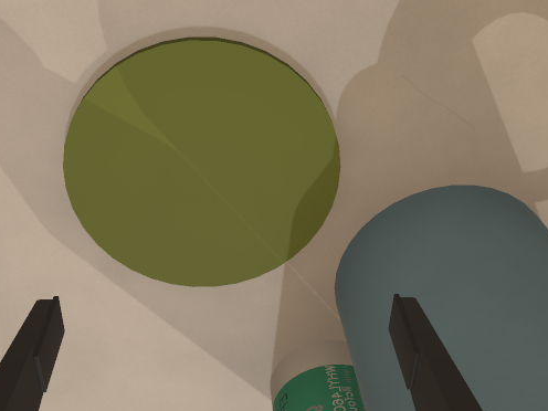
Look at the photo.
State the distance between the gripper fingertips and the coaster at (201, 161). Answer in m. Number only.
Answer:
0.080
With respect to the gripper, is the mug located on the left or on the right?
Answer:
right
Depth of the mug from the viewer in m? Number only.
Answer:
0.186
